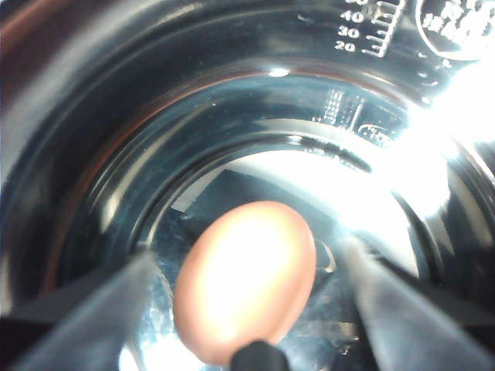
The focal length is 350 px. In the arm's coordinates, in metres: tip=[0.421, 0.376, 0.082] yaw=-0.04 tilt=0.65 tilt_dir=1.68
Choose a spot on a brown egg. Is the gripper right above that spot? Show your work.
Brown egg: at (246, 278)
Going straight down, the gripper lands at: (253, 251)
Gap right in the picture ≈ 0.001 m
Gap up in the picture ≈ -0.010 m
Picture right, in the arm's axes = (cos(yaw), sin(yaw)) = (cos(-0.04), sin(-0.04)) = (0.999, -0.040)
Picture up, in the arm's axes = (-sin(yaw), cos(yaw)) = (0.040, 0.999)
Move = gap right × picture right + gap up × picture up = 0.001 × (0.999, -0.040) + (-0.010) × (0.040, 0.999) = (0.001, -0.010) m
Target = tip + move = (0.421, 0.376) + (0.001, -0.010) = (0.422, 0.366) m
Distance to move = √(0.001² + (-0.010)²) = 0.010 m
Lined up (within 0.02 m)? 0.010 < 0.02, so yes
